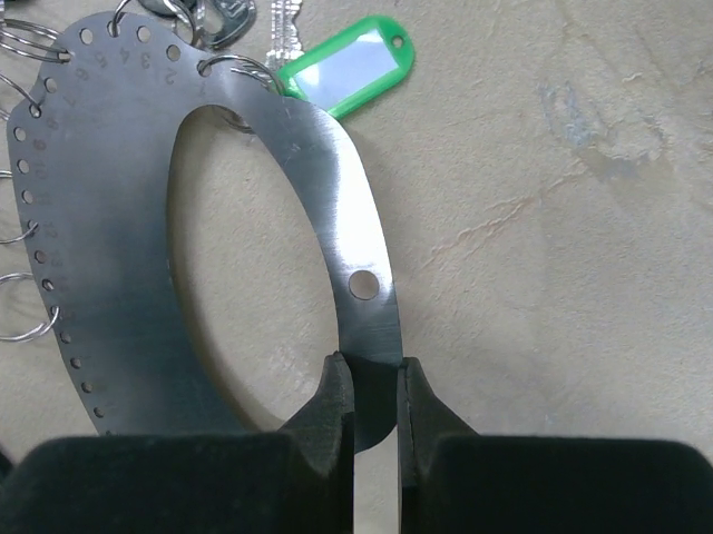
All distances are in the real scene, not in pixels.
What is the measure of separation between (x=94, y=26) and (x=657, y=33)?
17.2cm

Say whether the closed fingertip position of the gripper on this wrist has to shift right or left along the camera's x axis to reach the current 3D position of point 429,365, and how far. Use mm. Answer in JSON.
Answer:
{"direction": "right", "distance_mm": 19}

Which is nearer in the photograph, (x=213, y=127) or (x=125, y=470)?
(x=125, y=470)

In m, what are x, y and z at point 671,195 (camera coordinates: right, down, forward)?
(0.107, -0.025, 0.158)

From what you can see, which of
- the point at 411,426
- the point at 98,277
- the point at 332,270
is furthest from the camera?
the point at 98,277

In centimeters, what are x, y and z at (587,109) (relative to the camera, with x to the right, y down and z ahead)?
(7.6, -5.2, 15.4)

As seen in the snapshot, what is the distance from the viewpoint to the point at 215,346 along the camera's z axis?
17.1 cm

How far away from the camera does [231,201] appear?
162mm

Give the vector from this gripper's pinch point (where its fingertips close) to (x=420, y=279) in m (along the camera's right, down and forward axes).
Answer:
(0.015, -0.024, 0.017)

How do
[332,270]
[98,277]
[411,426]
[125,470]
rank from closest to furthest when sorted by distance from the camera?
[125,470], [411,426], [332,270], [98,277]

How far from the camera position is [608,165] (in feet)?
0.52

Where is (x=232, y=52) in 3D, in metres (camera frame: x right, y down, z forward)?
(-0.039, -0.067, 0.155)

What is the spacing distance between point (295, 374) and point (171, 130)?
0.09 m

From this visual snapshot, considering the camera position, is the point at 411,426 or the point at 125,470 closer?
the point at 125,470

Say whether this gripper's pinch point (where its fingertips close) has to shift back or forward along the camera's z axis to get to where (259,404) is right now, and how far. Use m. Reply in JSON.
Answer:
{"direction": "forward", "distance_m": 0.027}

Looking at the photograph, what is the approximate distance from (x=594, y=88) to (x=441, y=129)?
5.2 centimetres

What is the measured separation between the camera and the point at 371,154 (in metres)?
0.16

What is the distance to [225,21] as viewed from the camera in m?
0.15

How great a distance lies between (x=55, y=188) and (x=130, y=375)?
0.07m

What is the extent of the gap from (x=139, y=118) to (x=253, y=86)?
0.124 feet

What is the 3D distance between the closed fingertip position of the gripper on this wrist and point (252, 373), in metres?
0.05

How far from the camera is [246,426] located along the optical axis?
173mm

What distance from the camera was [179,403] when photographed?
0.17 metres

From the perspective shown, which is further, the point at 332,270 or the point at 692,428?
the point at 692,428

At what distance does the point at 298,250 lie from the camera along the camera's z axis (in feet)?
0.54

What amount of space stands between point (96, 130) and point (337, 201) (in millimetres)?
78

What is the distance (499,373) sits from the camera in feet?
0.56
